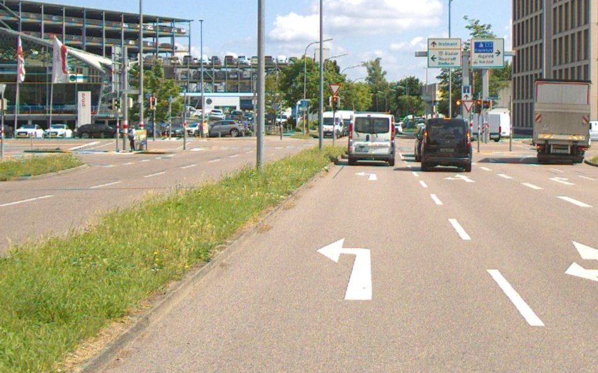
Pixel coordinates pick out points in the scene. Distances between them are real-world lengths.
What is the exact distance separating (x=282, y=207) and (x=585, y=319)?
33.0ft

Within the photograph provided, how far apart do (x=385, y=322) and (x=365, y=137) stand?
3155cm

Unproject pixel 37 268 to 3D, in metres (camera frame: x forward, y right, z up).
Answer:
(8.47, -2.10, -0.63)

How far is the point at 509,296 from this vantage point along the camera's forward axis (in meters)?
9.34

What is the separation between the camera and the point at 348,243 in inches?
531

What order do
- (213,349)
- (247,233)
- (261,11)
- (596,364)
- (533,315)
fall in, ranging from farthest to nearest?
(261,11), (247,233), (533,315), (213,349), (596,364)

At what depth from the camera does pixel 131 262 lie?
10.0 m

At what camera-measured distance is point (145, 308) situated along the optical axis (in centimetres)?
812

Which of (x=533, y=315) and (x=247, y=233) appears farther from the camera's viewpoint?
(x=247, y=233)

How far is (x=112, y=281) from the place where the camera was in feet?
26.7

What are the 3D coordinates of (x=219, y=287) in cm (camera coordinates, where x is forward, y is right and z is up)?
(991, -75, -92)

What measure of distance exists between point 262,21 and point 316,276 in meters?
14.0

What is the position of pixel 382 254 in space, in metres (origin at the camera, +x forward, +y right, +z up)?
(12.33, 1.01, -0.78)

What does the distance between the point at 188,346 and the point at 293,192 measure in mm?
13431

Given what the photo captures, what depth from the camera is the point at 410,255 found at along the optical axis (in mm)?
12301

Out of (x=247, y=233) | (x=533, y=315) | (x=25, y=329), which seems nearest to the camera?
(x=25, y=329)

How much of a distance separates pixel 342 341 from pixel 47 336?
2.08m

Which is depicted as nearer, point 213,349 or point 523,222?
point 213,349

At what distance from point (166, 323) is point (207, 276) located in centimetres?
225

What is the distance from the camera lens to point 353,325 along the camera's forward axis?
26.3 ft

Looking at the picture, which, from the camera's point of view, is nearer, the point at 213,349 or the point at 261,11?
the point at 213,349

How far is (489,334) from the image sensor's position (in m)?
7.62

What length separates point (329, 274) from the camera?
1061cm
